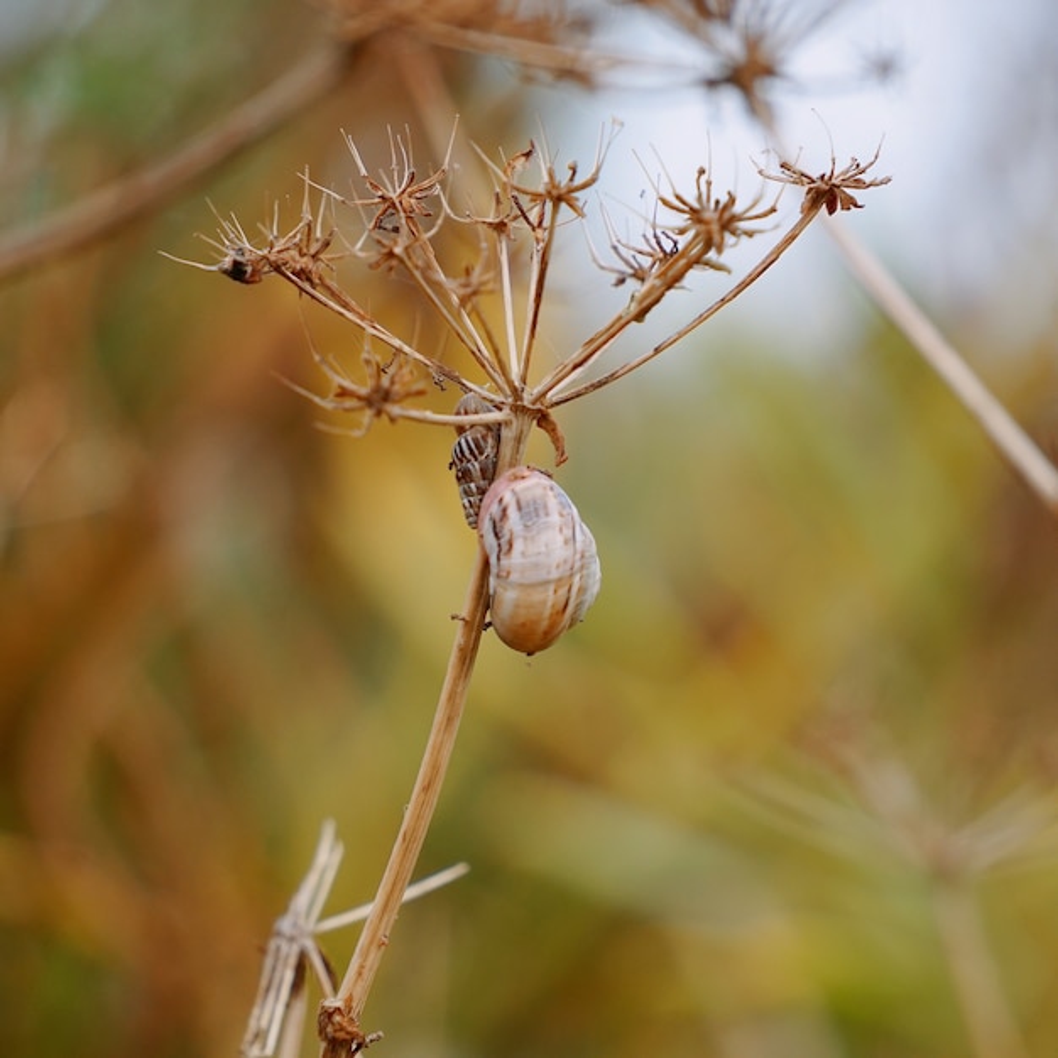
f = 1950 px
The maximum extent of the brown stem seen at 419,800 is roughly 6 cm.
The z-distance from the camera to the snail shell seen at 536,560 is 18 cm.
